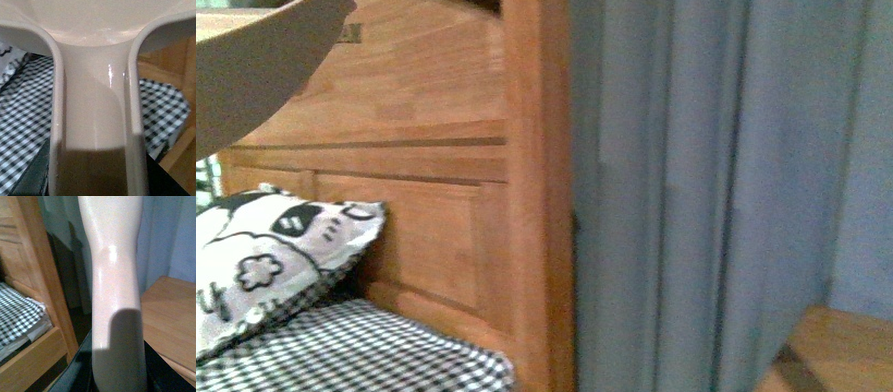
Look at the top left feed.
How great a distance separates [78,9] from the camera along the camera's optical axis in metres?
0.17

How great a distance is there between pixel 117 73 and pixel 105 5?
0.08 meters

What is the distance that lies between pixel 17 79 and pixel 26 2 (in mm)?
605

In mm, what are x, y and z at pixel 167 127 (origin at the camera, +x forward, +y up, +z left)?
(618, -63, -151)

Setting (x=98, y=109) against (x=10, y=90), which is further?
(x=10, y=90)

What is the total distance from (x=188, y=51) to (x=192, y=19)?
0.59 meters

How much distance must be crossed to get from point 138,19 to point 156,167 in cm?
10.0

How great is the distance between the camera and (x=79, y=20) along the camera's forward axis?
16.5 centimetres

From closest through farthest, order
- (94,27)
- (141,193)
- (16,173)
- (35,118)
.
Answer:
(141,193)
(94,27)
(16,173)
(35,118)

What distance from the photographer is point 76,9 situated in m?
0.17

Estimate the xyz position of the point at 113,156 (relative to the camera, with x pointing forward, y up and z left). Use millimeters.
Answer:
(90, -19, -5)

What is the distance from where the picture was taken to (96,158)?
0.09 meters

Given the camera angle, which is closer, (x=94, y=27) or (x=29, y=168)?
(x=29, y=168)

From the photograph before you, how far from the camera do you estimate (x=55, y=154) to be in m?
0.08

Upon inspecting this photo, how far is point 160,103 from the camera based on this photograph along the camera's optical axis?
0.67 meters

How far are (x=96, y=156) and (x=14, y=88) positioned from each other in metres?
0.66

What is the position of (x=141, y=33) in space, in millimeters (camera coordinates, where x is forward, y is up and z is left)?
(93, 22, -14)

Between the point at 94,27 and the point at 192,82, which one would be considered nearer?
the point at 94,27

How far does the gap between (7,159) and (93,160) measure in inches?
17.58

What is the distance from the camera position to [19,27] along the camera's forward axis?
93 millimetres

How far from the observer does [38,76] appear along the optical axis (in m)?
0.75

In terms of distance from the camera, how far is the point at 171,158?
0.60 metres

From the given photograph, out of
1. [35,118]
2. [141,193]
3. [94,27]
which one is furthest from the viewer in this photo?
[35,118]
